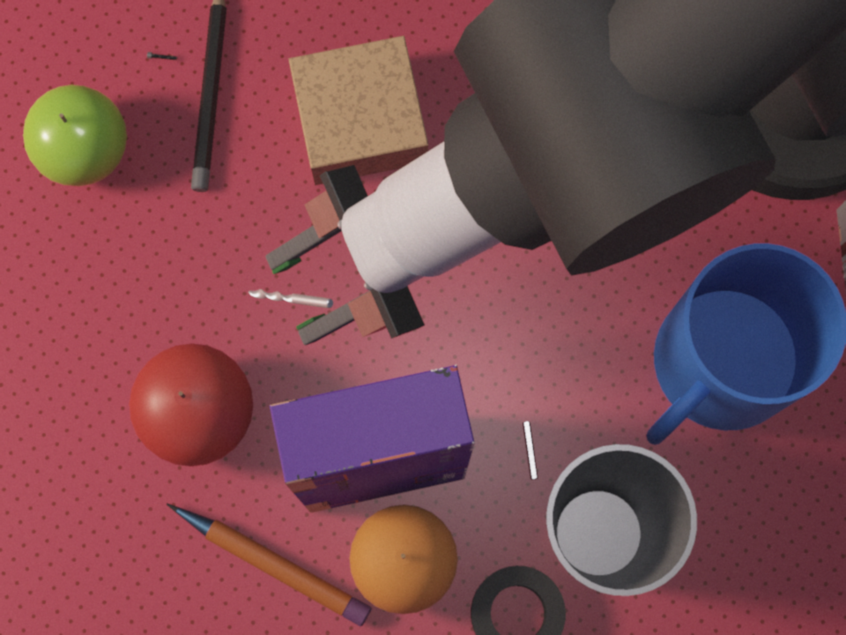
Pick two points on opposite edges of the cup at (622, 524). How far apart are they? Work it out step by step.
Physical span ≈ 7.8 cm
Edges: (622, 444), (622, 594)
Span in pixels = 594 - 444 = 150 px
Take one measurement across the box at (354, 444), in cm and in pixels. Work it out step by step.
Physical span ≈ 9.3 cm
Edges: (281, 461), (469, 419)
Span in pixels = √((469 - 281)² + (461 - 419)²) = 193 px
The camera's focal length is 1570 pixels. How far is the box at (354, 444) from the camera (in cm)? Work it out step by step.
Distance = focal length · physical span / span in pixels = 1570 · 9.3 / 193 = 75.7 cm
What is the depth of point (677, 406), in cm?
85.2
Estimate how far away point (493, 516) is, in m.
0.932
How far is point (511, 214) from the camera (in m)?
0.707
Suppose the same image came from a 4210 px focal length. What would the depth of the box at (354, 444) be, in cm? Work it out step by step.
Distance = focal length · physical span / span in pixels = 4210 · 9.3 / 193 = 202.9 cm
